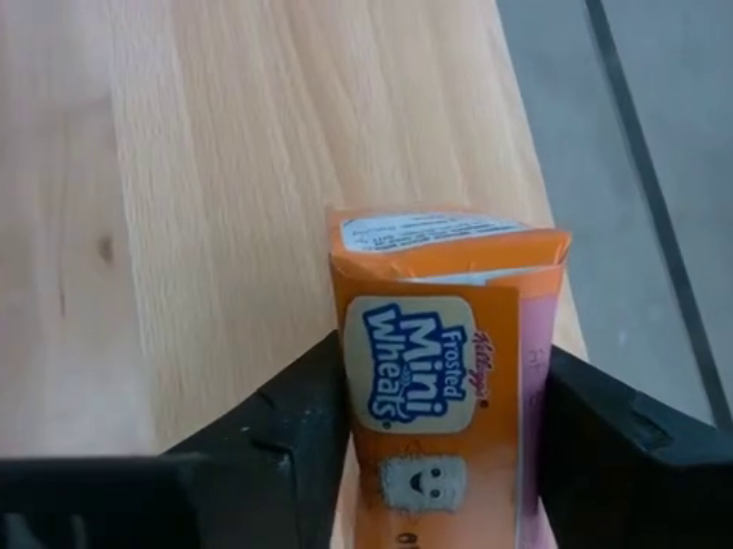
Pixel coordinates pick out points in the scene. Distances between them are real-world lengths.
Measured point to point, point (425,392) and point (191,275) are 148 mm apart.
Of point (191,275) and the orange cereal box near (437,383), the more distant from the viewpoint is point (191,275).
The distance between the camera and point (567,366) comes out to 83 mm.
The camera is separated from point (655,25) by 1669 mm.
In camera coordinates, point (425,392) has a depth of 78 mm.
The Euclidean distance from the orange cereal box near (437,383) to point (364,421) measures 14 mm.
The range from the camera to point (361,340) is 78 mm.
